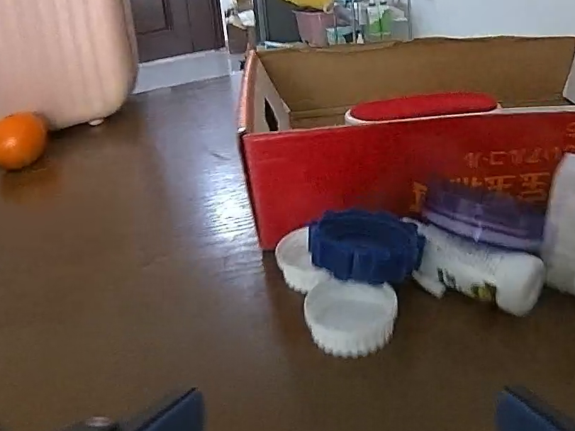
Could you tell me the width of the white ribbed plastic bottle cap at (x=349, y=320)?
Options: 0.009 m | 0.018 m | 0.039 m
0.039 m
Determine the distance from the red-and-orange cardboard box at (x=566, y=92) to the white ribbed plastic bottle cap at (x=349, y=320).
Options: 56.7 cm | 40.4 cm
40.4 cm
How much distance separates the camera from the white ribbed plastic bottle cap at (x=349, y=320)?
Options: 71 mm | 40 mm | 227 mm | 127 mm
227 mm
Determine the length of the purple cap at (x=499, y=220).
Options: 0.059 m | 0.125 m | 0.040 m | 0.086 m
0.059 m
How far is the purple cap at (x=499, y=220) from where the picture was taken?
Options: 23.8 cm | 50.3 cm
23.8 cm
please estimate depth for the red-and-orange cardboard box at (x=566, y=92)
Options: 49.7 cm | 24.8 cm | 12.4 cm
49.7 cm
